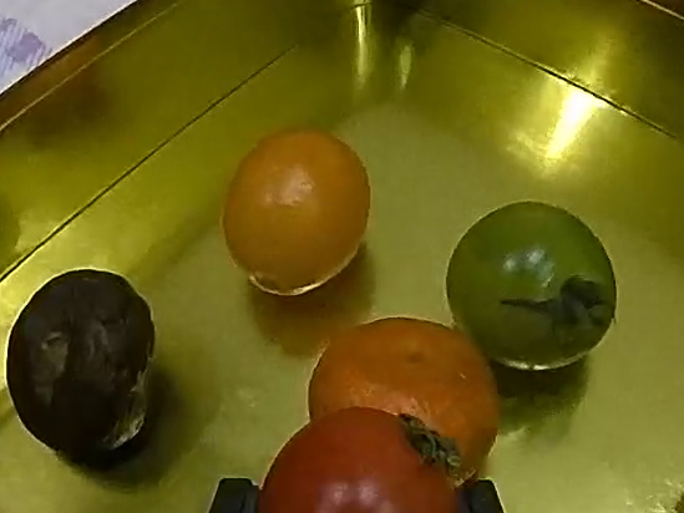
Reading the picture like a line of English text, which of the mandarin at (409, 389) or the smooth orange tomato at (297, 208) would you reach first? The smooth orange tomato
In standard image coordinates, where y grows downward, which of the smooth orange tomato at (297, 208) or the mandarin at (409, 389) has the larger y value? The mandarin
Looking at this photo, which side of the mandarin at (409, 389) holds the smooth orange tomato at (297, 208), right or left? Left
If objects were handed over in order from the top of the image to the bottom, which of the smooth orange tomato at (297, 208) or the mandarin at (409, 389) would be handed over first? The smooth orange tomato
